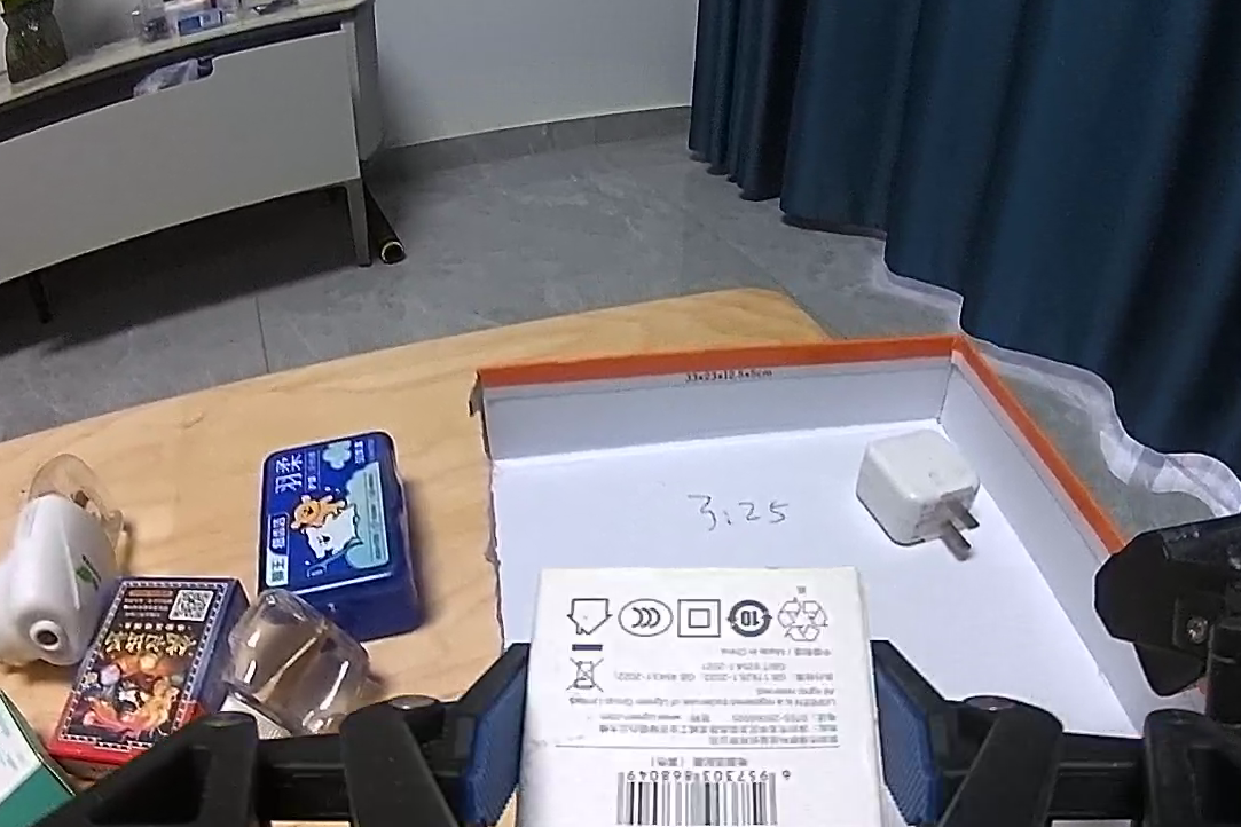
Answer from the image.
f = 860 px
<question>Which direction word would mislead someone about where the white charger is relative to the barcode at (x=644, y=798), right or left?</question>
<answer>Left</answer>
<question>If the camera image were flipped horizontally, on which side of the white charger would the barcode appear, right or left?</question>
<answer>Right</answer>
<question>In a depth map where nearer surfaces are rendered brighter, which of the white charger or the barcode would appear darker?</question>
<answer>The white charger</answer>
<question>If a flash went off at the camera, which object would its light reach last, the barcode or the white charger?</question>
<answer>The white charger</answer>
